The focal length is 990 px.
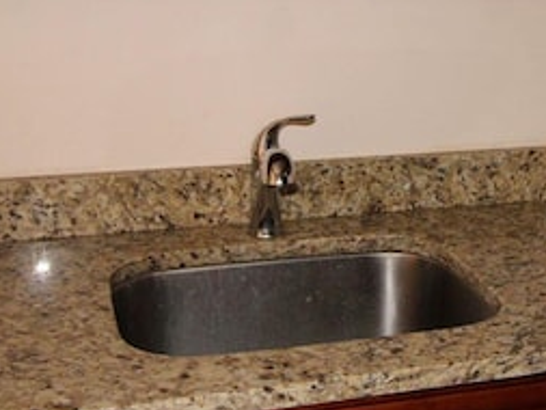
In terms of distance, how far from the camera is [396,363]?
1.24 meters

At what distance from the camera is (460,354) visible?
1257 millimetres

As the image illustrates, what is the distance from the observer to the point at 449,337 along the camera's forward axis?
4.27 feet

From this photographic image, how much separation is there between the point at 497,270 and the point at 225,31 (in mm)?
620

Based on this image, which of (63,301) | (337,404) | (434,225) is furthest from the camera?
(434,225)

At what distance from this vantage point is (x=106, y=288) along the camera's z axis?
1.51m

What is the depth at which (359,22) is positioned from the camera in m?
1.75

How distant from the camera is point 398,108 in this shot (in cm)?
182

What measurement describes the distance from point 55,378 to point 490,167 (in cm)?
96

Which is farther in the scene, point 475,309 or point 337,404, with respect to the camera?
point 475,309

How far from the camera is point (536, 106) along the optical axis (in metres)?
1.87

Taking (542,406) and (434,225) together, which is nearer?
(542,406)

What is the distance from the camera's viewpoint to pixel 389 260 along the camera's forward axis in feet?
5.64

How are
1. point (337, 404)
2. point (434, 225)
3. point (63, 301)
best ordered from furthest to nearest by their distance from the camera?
point (434, 225) > point (63, 301) > point (337, 404)

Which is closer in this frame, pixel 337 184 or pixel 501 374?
pixel 501 374

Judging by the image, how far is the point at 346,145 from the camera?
181 cm

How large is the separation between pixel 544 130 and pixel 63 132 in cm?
90

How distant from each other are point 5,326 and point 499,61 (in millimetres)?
1004

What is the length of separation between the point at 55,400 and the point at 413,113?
0.91 meters

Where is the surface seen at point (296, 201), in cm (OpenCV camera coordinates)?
(4, -1, 180)

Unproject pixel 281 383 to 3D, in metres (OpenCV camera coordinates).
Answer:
(0.01, 0.21, 1.21)

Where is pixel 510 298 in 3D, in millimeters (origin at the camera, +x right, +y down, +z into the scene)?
(348, 138, 1427)

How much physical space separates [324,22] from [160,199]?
424 millimetres
